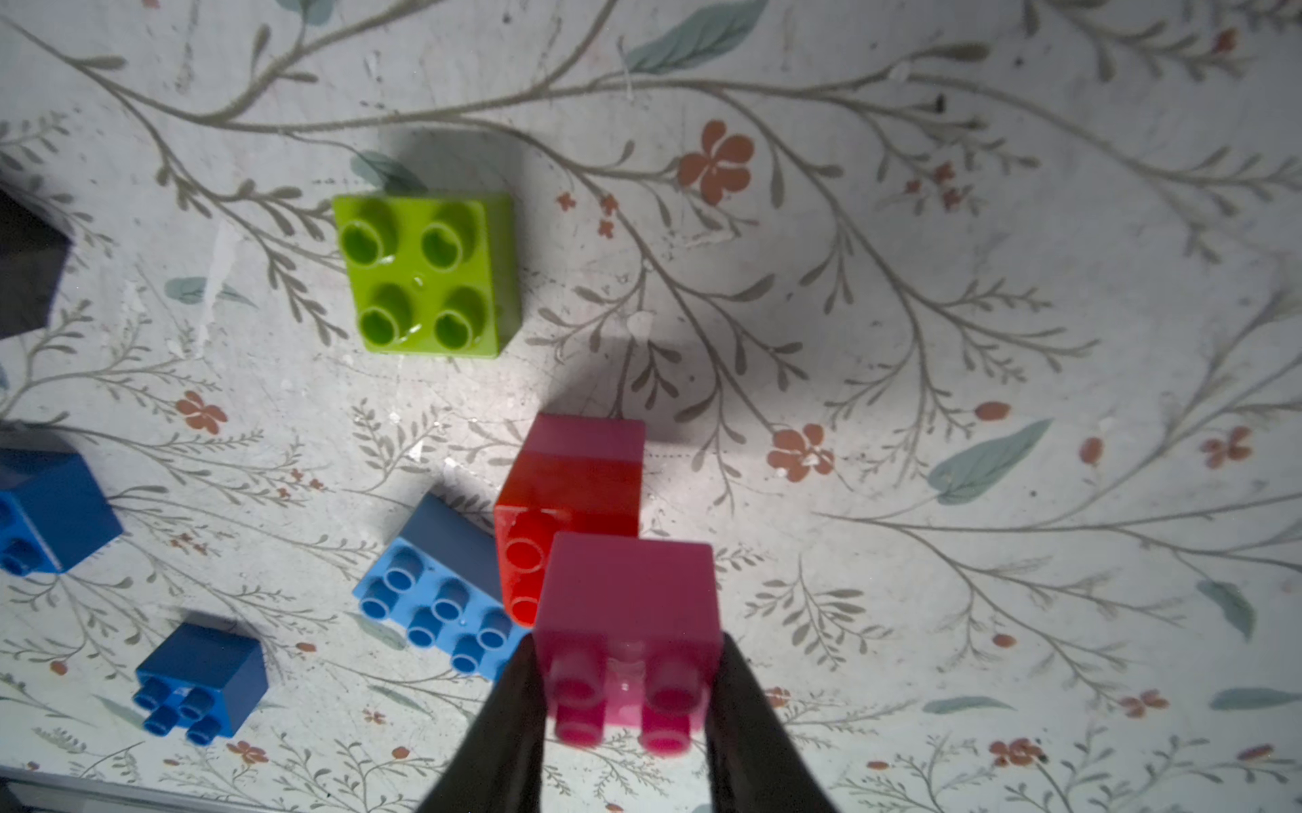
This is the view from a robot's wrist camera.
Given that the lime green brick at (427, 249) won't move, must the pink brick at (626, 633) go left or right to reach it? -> Left.
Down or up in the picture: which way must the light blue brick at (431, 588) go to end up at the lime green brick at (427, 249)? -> Up.
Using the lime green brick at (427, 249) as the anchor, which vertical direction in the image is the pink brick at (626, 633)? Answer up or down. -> Down.
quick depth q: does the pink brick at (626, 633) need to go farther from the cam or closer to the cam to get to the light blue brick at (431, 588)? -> Farther.
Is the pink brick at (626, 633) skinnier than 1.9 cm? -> No.
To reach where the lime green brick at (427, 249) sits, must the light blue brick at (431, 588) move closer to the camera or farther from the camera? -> Closer.
